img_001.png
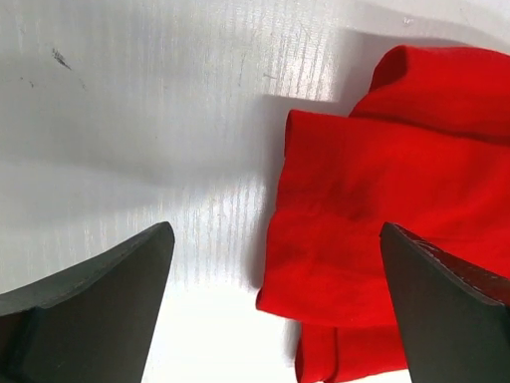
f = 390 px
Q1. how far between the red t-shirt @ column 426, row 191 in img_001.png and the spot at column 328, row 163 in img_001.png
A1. Approx. 4.7 centimetres.

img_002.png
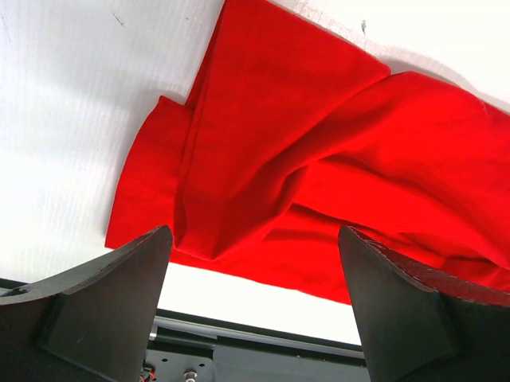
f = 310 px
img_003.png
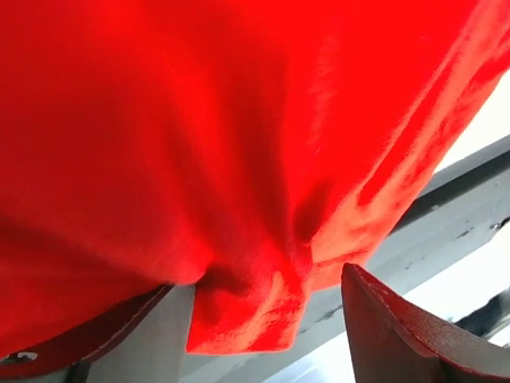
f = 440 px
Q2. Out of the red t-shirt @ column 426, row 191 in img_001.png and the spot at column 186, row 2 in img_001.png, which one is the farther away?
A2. The red t-shirt @ column 426, row 191 in img_001.png.

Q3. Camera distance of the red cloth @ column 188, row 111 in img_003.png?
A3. Approx. 9.5 centimetres.

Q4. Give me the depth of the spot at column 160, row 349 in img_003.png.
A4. Approx. 10.8 centimetres.

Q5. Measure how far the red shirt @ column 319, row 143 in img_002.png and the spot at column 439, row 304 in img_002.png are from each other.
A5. Approx. 13.7 centimetres.

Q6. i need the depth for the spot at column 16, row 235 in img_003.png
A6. Approx. 9.2 centimetres.

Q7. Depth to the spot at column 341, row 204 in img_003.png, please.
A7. Approx. 14.0 centimetres.

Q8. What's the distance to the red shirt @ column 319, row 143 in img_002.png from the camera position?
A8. Approx. 19.2 centimetres.

